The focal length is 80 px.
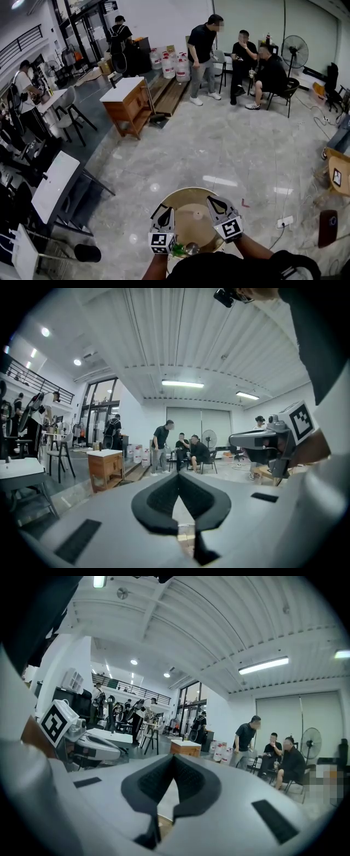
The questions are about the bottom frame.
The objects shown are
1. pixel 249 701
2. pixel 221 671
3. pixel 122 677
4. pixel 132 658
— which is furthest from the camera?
pixel 122 677

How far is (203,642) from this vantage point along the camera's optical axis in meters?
1.384

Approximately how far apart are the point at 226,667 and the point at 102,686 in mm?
8483

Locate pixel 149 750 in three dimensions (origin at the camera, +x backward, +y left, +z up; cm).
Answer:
(-210.5, 71.2, -98.3)

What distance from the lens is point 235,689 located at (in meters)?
2.791

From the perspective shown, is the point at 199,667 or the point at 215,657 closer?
the point at 215,657

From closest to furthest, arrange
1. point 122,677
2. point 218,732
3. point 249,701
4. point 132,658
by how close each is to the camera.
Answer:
point 249,701
point 218,732
point 132,658
point 122,677

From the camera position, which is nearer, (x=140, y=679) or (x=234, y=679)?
(x=234, y=679)

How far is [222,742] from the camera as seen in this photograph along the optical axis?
9.747ft

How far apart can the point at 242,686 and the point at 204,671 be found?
5.370 feet

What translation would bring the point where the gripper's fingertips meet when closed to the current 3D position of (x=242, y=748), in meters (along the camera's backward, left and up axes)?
(-1.437, -1.561, -0.748)

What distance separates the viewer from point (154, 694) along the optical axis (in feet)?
25.831

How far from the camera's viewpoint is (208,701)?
4205mm

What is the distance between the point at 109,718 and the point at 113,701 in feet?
1.135

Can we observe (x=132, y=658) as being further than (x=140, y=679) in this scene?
No

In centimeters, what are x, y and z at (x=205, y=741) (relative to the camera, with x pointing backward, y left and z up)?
(-299.6, -114.8, -104.5)

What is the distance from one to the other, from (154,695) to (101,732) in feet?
23.767

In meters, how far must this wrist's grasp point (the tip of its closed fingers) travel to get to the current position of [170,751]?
1.834

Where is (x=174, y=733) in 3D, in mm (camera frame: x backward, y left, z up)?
(-6659, 68, -1548)

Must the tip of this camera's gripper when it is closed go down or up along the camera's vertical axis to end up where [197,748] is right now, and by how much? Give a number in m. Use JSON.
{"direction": "down", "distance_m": 0.713}

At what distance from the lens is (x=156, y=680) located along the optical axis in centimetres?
793.2

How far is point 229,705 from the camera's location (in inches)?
124.77

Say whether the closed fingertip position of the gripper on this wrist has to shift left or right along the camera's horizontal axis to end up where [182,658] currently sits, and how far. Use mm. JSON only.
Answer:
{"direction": "right", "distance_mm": 187}

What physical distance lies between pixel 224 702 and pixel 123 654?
7.578m

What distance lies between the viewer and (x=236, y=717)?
112.53 inches

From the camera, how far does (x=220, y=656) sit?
5.340ft

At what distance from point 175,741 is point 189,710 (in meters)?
4.353
